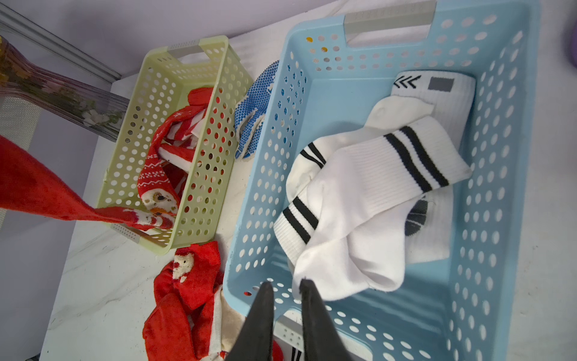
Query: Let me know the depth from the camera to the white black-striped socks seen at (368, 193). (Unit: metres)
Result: 0.195
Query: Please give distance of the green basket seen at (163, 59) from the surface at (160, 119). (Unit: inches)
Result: 4.1
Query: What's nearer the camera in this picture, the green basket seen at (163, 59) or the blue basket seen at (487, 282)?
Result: blue basket
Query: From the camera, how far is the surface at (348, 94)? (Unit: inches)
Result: 10.9
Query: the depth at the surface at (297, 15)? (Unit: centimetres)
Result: 35.4
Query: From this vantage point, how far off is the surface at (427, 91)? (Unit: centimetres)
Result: 22.5
